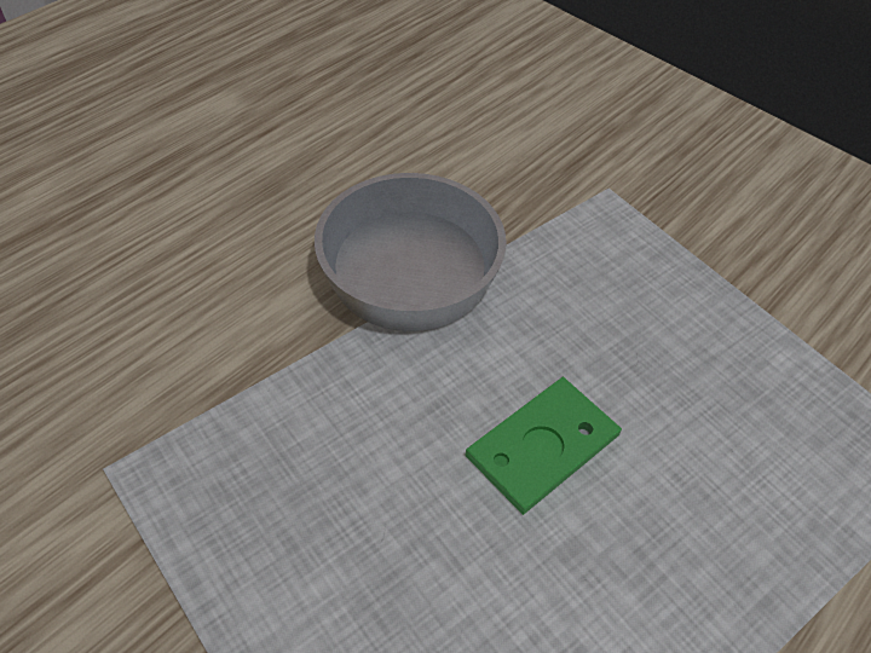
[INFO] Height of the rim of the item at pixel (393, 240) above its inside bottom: 2.6 cm
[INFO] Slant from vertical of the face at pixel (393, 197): 16°
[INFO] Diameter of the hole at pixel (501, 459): 0.9 cm
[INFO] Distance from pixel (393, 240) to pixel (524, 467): 18.9 cm
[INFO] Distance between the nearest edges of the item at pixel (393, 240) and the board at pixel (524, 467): 7.0 cm
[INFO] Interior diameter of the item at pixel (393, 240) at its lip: 11.2 cm
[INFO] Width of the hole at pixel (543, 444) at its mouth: 2.3 cm
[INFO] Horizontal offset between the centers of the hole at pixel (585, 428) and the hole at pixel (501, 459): 5.3 cm
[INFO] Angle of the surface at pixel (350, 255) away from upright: 90°
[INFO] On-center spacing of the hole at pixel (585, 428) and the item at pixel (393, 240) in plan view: 16.1 cm
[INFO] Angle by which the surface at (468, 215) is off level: 74°
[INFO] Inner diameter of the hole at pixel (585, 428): 0.8 cm
